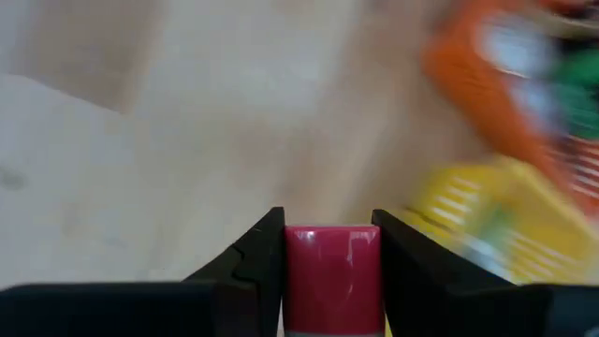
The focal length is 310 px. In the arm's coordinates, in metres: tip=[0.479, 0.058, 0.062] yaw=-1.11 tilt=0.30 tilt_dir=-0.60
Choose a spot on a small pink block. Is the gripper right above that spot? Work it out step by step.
Small pink block: pixel (332, 274)
Spot straight below the gripper: (329, 221)
Offset right in the picture ≈ -0.009 m
Offset up in the picture ≈ -0.003 m
Picture right, in the arm's axes = (cos(yaw), sin(yaw)) = (cos(-1.11), sin(-1.11)) = (0.445, -0.896)
Picture up, in the arm's axes = (-sin(yaw), cos(yaw)) = (0.896, 0.445)
Move = offset right × picture right + offset up × picture up = -0.009 × (0.445, -0.896) + (-0.003) × (0.896, 0.445) = (-0.007, 0.007) m
Target = tip + move = (0.479, 0.058) + (-0.007, 0.007) = (0.472, 0.065) m
Distance to move = √((-0.007)² + 0.007²) = 0.010 m
Lined up (within 0.02 m)? 0.010 < 0.02, so yes
